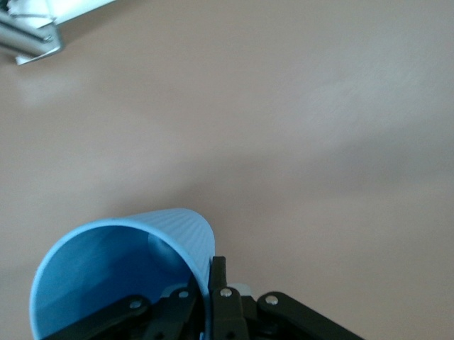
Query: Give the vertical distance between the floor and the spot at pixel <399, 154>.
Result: About 0.0 centimeters
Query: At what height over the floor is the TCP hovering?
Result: About 26.0 centimeters
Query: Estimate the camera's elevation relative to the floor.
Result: About 41.0 centimeters
